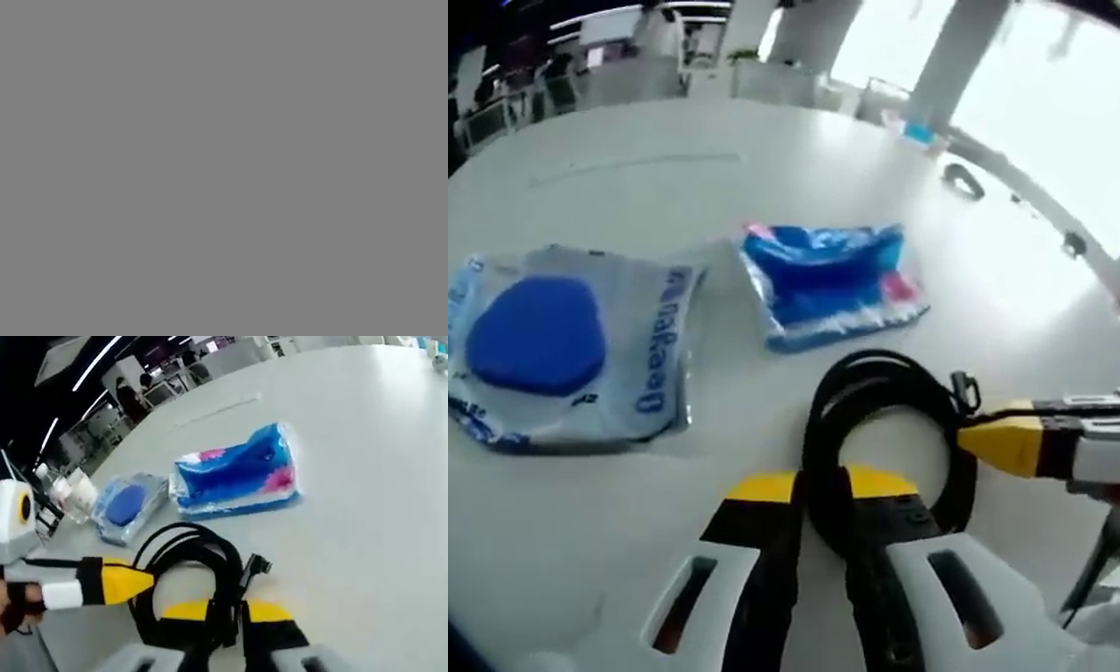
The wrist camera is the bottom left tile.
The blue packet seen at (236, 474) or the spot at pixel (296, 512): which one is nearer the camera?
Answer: spot at pixel (296, 512)
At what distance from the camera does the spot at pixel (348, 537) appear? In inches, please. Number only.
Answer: 4.6
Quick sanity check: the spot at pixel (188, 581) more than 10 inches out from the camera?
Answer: No
